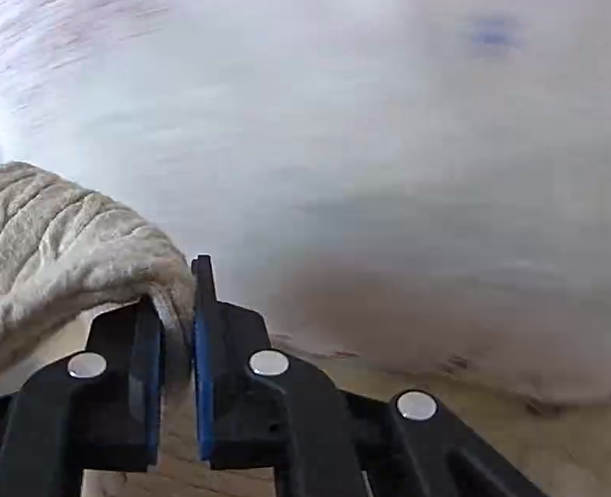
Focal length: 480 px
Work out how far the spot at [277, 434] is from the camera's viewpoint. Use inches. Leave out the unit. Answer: 2.9
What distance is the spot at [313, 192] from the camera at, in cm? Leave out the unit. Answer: 19.4
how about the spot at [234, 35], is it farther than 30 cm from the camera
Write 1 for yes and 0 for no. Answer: 0
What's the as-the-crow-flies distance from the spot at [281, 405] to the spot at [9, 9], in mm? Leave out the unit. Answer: 241
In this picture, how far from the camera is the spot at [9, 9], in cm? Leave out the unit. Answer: 19.3
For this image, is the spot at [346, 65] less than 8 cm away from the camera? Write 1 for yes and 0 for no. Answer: 0
